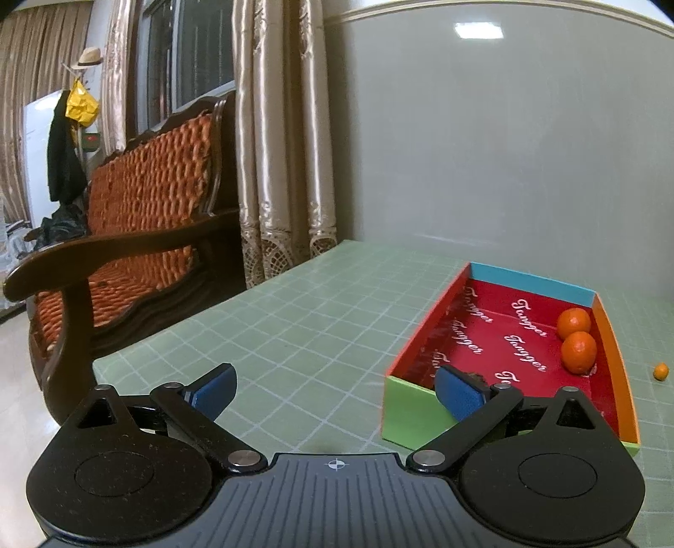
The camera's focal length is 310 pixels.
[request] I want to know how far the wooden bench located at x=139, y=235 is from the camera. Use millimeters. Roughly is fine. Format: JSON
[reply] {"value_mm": 524}
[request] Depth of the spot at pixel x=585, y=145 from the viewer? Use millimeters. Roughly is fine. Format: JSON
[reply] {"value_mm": 374}
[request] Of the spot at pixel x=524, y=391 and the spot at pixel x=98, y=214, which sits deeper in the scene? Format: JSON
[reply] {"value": "spot at pixel x=98, y=214"}
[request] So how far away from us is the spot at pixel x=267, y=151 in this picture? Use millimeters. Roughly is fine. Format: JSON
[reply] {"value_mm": 583}
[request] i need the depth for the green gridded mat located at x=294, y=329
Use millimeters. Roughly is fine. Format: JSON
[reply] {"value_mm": 339}
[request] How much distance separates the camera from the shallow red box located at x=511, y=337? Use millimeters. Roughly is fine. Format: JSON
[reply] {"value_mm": 302}
